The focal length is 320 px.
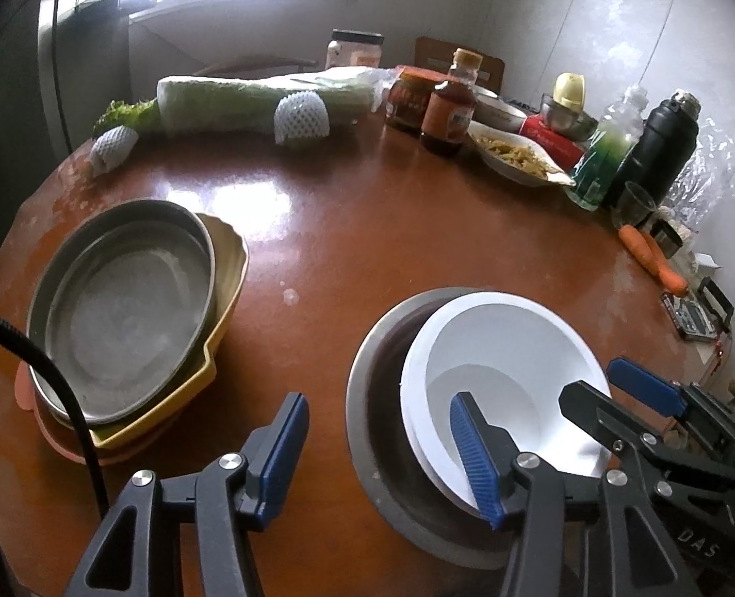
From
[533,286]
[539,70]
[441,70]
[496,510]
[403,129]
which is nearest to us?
[496,510]

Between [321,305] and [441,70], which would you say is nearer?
[321,305]

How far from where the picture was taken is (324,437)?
0.153 meters

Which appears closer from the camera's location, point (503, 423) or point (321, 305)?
point (503, 423)

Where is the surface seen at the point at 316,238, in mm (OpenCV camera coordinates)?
(-40, -48, 246)

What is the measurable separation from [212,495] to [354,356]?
0.132 metres

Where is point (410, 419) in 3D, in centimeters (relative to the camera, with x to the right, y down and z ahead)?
(1.5, 4.2, 10.4)

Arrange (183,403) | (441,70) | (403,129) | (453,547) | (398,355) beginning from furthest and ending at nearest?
(441,70) → (403,129) → (398,355) → (183,403) → (453,547)

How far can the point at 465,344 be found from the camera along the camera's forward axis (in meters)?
0.156

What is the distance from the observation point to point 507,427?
14.6 centimetres

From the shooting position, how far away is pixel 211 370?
0.115 meters

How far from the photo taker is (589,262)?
1.011ft

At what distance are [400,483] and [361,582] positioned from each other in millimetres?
68

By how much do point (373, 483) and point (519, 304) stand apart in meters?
0.110

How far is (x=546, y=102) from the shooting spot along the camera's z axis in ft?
1.329

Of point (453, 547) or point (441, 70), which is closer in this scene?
point (453, 547)

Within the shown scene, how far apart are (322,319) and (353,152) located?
0.798ft

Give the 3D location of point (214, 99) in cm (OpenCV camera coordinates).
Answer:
(-18.5, -24.0, 29.3)

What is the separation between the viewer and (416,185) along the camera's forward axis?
325 mm

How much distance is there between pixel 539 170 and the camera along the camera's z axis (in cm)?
40.9

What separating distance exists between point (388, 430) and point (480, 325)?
7.1 cm

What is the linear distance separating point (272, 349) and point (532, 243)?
276 millimetres

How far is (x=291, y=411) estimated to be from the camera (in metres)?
0.101
